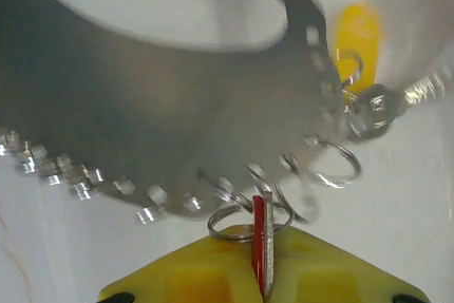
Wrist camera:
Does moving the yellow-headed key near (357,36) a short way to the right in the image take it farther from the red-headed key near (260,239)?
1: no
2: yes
2
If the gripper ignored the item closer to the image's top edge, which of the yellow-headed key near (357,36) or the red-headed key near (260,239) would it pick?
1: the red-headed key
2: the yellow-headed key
1
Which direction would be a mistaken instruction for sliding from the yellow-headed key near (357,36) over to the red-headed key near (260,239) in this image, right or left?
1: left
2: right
2
